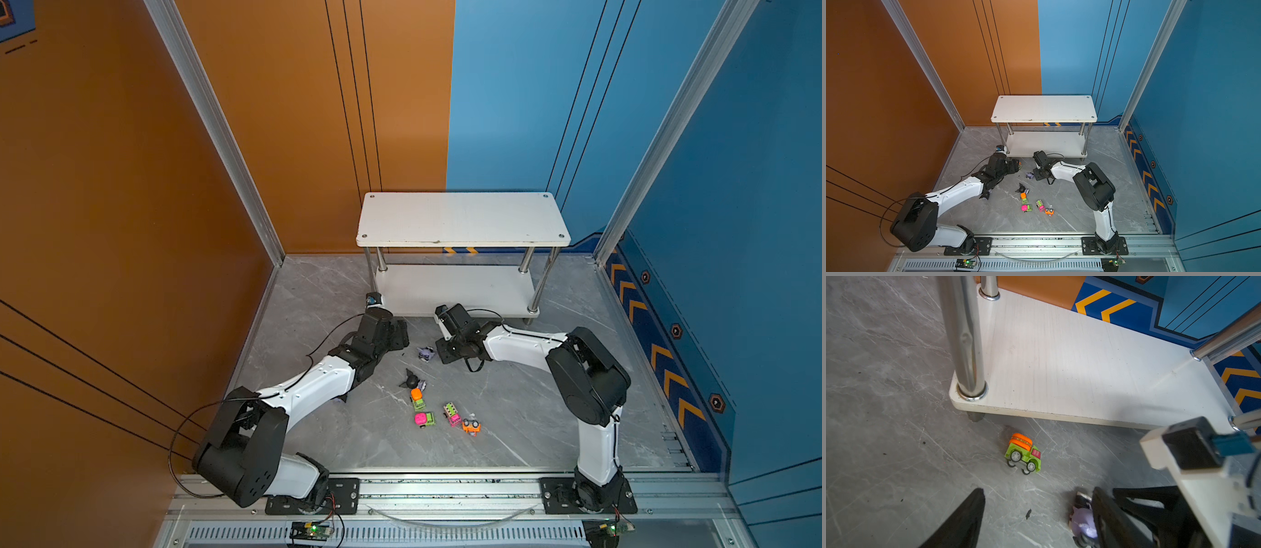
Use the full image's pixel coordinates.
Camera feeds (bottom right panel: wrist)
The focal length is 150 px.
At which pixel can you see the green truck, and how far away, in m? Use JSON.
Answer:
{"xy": [1023, 453], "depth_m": 0.191}

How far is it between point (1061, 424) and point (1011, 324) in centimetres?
16.2

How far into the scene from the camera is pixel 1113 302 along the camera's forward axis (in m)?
0.42

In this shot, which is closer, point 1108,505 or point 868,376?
point 1108,505

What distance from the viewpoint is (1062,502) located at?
20.6cm

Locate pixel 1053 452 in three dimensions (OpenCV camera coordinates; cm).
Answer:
(2.2, 6.1, 23.0)

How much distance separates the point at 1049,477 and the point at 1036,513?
0.04 meters

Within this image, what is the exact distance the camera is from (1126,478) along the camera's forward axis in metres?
0.25

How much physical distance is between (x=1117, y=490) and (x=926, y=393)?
298 mm

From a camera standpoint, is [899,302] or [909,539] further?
[899,302]

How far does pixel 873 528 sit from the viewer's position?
14.7 centimetres

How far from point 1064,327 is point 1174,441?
20.9 centimetres

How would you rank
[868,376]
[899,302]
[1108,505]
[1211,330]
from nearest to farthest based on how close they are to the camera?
1. [1108,505]
2. [868,376]
3. [899,302]
4. [1211,330]

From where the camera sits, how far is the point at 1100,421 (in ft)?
0.67

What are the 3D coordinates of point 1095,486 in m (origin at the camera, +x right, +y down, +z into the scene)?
(0.086, 0.108, 0.228)

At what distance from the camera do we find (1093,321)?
11.25 inches

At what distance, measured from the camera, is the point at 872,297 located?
247 millimetres

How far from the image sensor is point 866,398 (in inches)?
7.42
